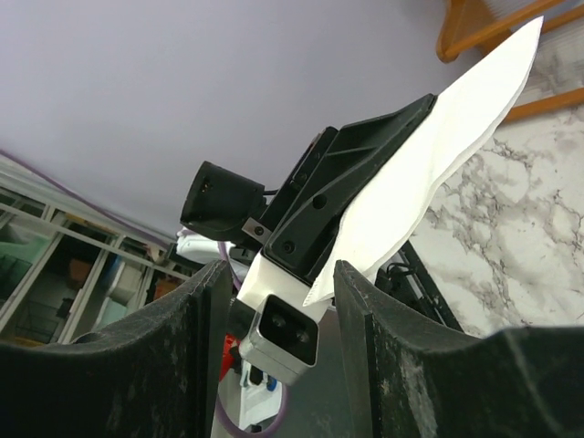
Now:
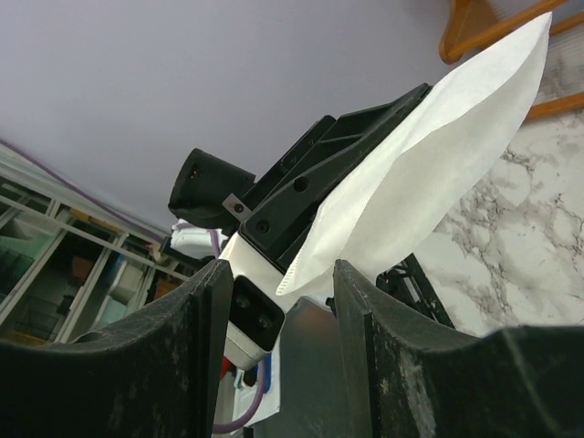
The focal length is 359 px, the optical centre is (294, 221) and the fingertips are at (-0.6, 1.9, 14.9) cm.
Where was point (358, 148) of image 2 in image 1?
[372, 162]
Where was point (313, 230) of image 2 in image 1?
[337, 245]
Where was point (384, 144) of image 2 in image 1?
[398, 156]
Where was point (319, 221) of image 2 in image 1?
[342, 236]
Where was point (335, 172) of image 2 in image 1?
[352, 187]
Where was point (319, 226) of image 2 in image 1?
[343, 241]
